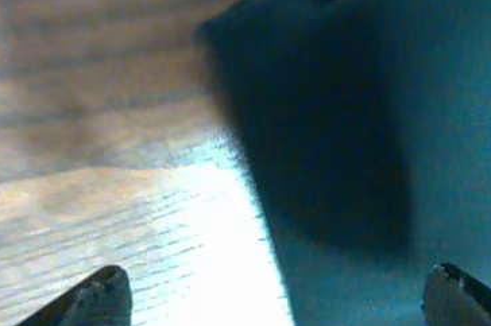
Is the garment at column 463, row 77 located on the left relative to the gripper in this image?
no
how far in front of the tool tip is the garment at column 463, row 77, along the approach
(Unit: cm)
5.7 cm
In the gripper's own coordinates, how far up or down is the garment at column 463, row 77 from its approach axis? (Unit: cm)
2.8 cm up
